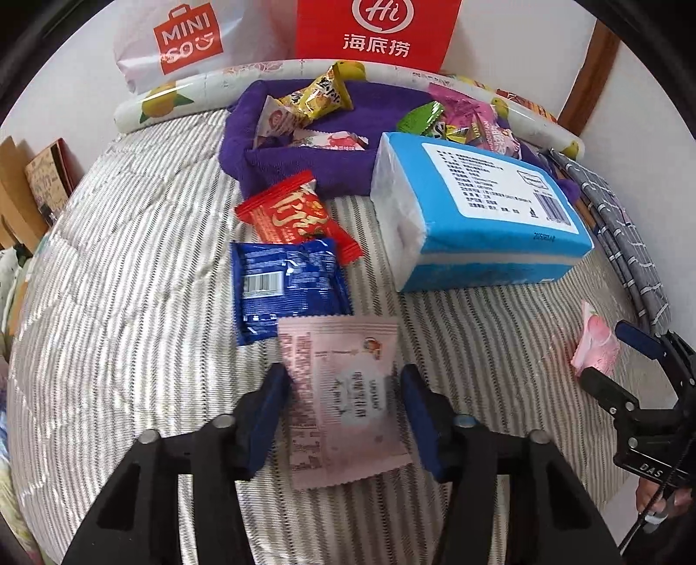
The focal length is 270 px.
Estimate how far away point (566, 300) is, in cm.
17.2
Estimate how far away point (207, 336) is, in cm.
12.8
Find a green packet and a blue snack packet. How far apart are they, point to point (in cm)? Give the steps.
Green packet: at (419, 120), depth: about 17.6 cm
Blue snack packet: at (276, 279), depth: about 12.6 cm
Difference in the image plane: about 16.7 cm
Depth difference = 17.6 - 12.6 = 5.0 cm
Total distance = sqrt(difference in the image plane^2 + depth difference^2) = sqrt(16.7^2 + 5.0^2) = 17.4 cm
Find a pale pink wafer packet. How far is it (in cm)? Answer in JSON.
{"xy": [339, 360], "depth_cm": 11.4}
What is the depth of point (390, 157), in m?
0.136
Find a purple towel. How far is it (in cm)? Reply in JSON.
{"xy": [344, 173], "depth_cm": 16.6}
